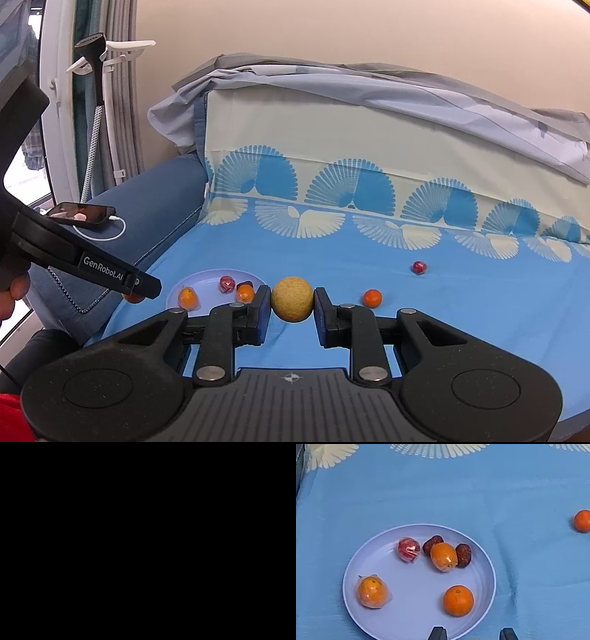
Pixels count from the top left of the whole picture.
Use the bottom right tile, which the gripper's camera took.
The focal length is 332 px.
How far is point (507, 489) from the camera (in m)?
0.598
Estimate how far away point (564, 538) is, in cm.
52.5
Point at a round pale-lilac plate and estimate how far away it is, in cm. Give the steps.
Pixel: (359, 609)
Opposite edges: (342, 585), (495, 585)
Size in pixels = 495 - 342 = 153 px
True size: about 20.3 cm
Depth = focal length * true size / size in pixels = 332 * 20.3 / 153 = 44.0 cm
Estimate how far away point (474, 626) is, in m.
0.392
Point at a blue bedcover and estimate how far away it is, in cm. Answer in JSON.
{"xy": [574, 595], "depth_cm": 45.2}
